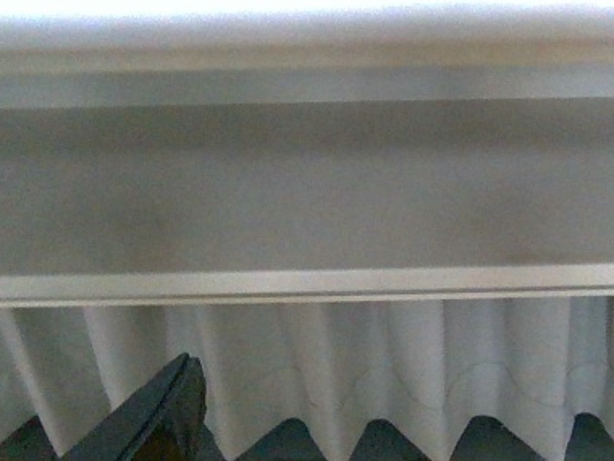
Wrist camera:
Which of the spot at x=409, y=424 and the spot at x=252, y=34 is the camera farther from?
spot at x=409, y=424
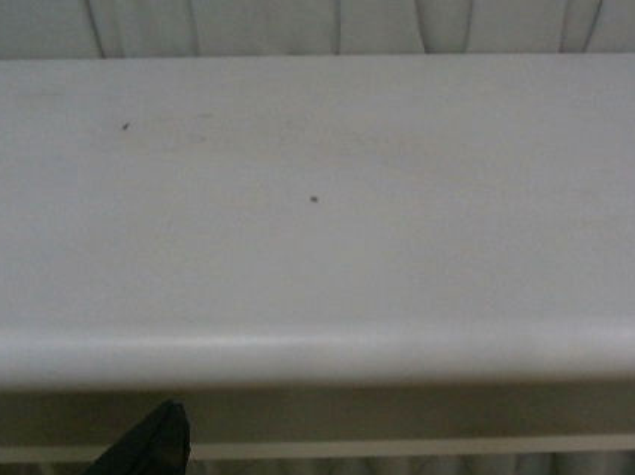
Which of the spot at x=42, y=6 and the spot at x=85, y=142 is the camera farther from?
spot at x=42, y=6
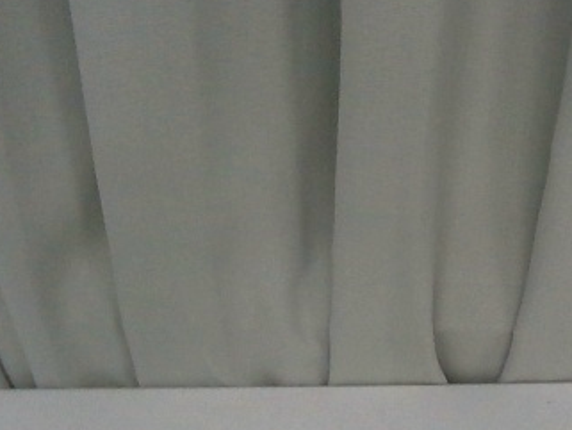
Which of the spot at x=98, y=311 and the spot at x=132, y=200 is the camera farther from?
spot at x=98, y=311
